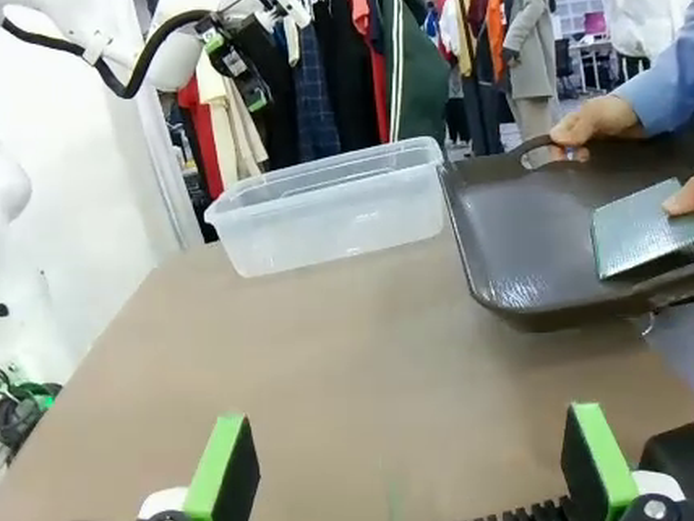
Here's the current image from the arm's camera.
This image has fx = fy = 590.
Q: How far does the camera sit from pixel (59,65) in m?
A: 1.79 metres
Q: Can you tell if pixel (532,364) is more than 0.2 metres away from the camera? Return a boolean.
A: true
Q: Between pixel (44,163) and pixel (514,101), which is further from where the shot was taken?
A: pixel (514,101)
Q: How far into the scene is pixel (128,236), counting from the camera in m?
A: 2.00 metres
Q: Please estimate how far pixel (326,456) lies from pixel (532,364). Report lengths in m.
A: 0.18 metres
